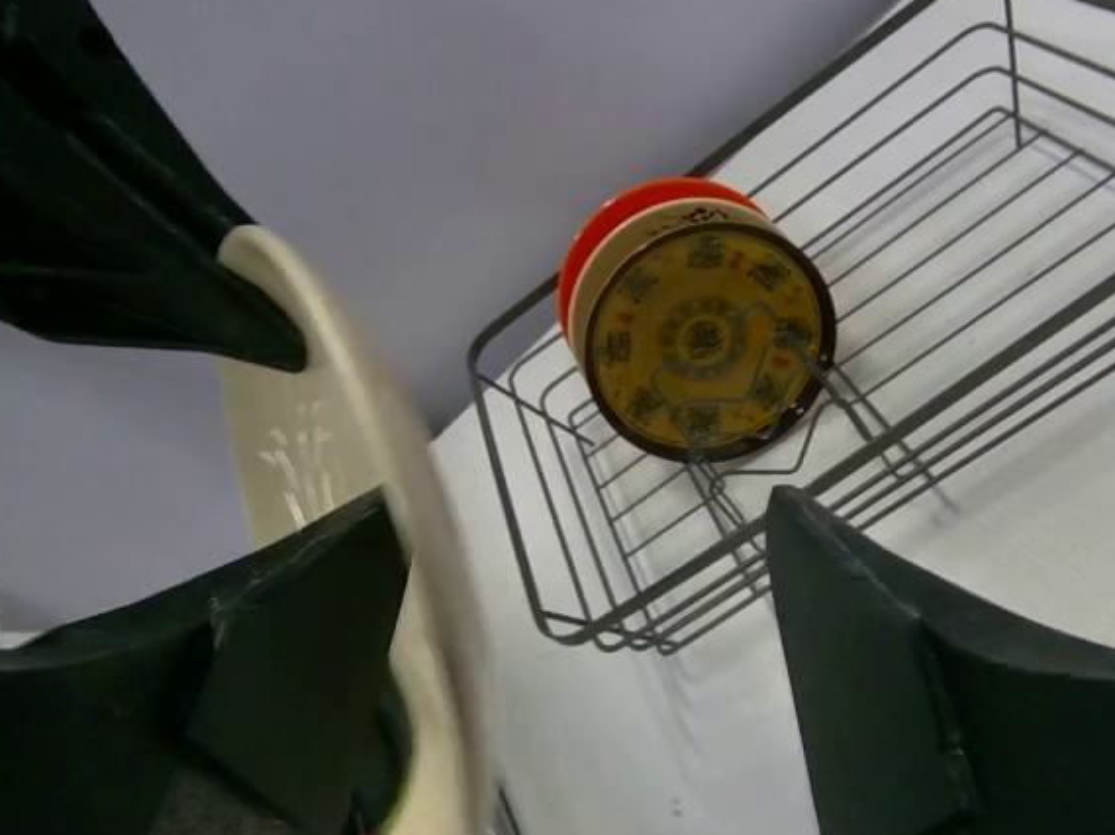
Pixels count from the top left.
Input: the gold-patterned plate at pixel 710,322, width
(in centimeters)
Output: 14.7
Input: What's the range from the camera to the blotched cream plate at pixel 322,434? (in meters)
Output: 0.192
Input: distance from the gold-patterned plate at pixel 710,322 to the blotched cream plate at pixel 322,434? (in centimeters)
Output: 30.1
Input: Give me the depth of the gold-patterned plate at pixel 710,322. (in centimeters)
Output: 45.8
